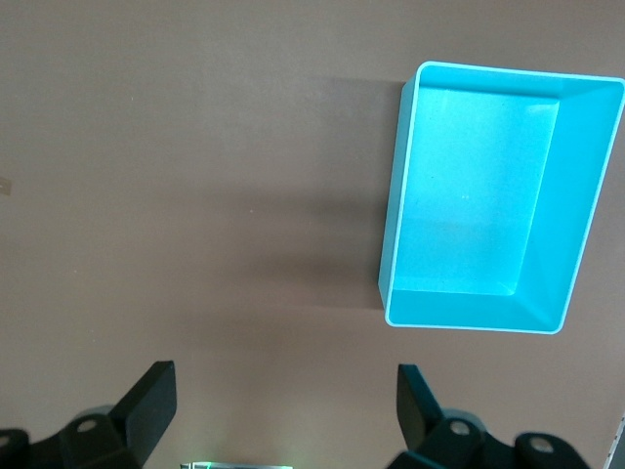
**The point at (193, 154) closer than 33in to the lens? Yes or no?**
Yes

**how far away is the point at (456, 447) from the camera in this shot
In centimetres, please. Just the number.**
9.7

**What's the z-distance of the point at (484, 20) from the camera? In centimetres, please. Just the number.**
48.8

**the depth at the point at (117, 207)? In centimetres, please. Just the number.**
53.8

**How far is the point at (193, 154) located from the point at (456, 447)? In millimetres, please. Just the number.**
501

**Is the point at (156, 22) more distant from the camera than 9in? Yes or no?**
Yes

